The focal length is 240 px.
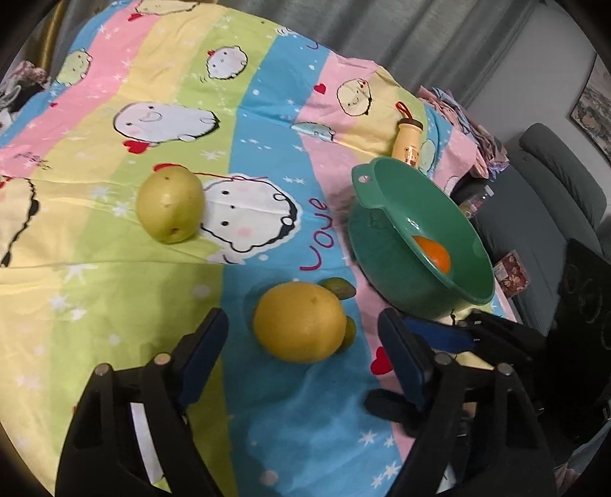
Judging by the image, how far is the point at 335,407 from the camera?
0.133 m

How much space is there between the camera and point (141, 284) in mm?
126

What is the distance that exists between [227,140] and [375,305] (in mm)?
277

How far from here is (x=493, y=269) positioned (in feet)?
1.839

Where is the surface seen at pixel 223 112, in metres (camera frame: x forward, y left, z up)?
(0.350, 0.149, 0.249)

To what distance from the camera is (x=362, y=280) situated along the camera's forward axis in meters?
0.224

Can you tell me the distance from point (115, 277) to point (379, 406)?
0.171m

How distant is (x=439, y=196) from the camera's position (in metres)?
0.300

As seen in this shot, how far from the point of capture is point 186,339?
0.262ft

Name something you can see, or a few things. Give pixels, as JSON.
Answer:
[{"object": "sofa", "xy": [542, 199]}]

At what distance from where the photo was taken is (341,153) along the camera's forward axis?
413 mm

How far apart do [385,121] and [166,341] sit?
1.905 feet

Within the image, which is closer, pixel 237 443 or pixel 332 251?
pixel 237 443

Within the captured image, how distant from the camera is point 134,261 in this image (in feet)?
0.437

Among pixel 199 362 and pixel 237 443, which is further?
pixel 237 443

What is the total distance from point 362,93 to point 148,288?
521mm

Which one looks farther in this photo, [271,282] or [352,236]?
[352,236]

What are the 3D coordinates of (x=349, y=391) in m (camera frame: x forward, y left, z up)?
(0.146, -0.031, -0.103)
